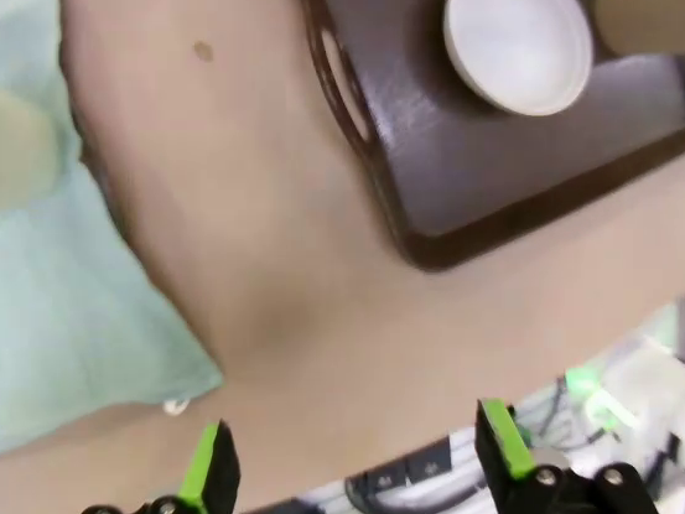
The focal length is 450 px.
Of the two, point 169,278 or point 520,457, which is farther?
point 169,278

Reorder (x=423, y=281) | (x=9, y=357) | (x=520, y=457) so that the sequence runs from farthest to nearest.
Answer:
(x=423, y=281) → (x=9, y=357) → (x=520, y=457)

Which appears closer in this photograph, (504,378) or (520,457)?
(520,457)

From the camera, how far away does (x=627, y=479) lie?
8.1 cm

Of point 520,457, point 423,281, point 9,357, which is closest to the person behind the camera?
point 520,457

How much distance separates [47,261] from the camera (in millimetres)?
242

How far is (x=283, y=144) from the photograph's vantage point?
0.299m

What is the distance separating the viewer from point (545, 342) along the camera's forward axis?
14.26 inches

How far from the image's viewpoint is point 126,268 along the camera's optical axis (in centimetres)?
26.6

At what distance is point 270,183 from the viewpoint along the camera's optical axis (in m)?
0.303

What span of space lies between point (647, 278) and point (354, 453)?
0.326 m

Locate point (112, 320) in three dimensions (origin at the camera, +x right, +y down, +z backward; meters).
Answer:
(-0.151, 0.042, -0.268)

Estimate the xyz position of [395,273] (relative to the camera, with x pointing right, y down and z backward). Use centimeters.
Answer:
(4.1, 1.2, -34.1)

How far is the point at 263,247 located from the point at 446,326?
6.21 inches

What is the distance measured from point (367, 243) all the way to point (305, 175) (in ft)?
0.224

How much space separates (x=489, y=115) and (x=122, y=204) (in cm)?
26.7

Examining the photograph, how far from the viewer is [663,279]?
1.233 ft

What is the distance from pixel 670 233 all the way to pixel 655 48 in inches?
7.42

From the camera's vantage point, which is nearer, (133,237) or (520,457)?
(520,457)

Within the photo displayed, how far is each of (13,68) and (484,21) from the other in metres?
0.333

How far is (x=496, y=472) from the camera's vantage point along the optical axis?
106 millimetres

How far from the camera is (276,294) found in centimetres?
32.2

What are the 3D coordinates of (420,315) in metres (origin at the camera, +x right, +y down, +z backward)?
(0.062, 0.046, -0.349)
